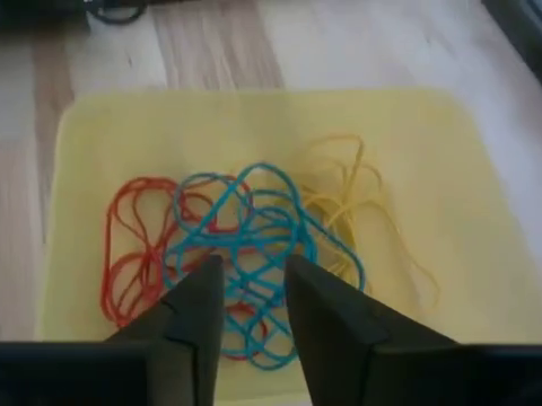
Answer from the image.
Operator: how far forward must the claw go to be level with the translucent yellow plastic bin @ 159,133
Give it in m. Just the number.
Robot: 0.134
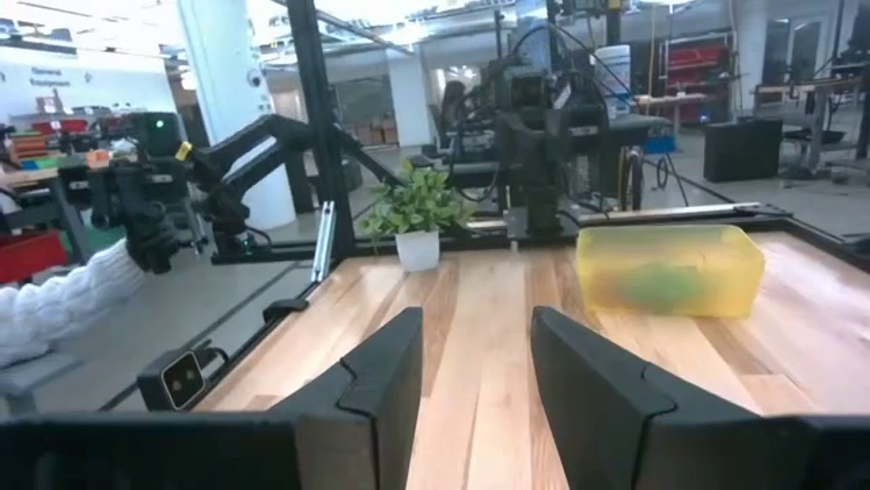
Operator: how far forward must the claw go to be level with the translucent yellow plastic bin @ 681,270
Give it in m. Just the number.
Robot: 0.329
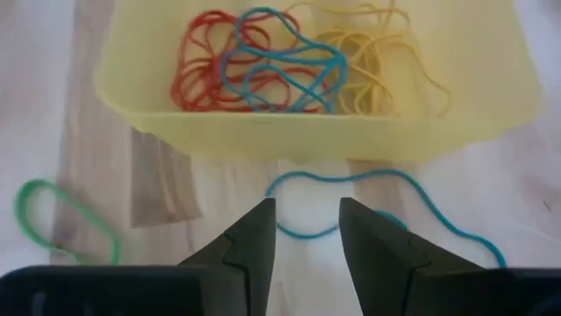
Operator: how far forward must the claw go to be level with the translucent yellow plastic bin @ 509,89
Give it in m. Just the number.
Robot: 0.040
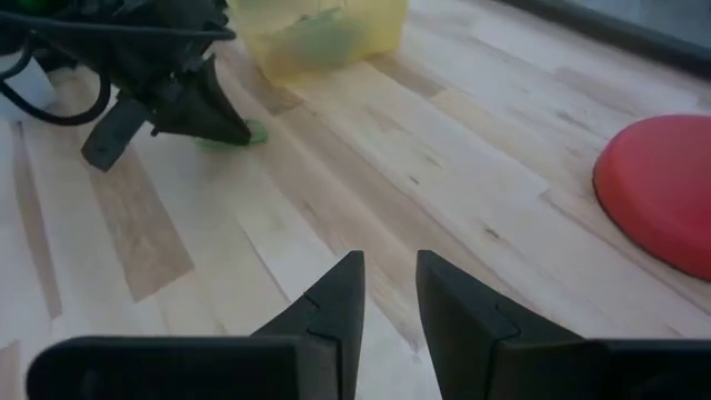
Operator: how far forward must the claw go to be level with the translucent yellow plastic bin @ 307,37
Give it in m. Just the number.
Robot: 0.318
